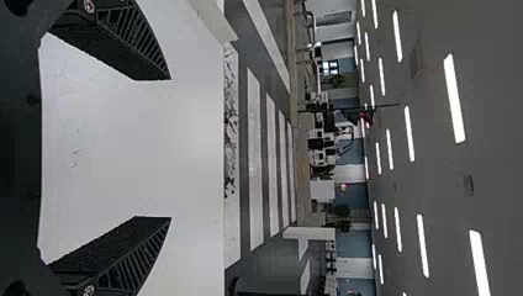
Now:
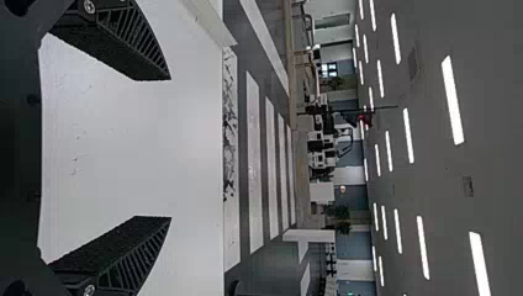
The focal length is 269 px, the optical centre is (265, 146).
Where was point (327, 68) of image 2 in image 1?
[328, 66]
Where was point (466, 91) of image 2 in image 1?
[468, 90]
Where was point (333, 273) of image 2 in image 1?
[333, 270]
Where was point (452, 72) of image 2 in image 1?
[454, 71]
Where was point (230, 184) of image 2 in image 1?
[230, 181]
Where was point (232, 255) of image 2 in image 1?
[232, 253]
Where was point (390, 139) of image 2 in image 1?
[391, 138]
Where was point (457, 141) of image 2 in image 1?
[458, 140]
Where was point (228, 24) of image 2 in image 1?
[229, 18]
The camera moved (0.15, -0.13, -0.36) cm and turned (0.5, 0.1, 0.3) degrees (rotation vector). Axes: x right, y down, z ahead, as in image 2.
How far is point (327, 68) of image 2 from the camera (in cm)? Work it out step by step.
Same point in image 1: (328, 66)
Lens distortion: small
Without the rotation = (328, 66) rotated by (-0.5, -0.1, -0.3) degrees = (327, 68)
Parallax in x = 327 - 327 = 0 px, too small to triangulate
Depth by eye: about 1338.0 cm
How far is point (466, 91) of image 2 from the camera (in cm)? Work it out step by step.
Same point in image 1: (468, 90)
Lens distortion: small
Without the rotation = (468, 90) rotated by (-0.5, -0.1, -0.3) degrees = (467, 91)
Parallax in x = 467 - 466 = 1 px, too small to triangulate
Depth by eye: about 334.2 cm
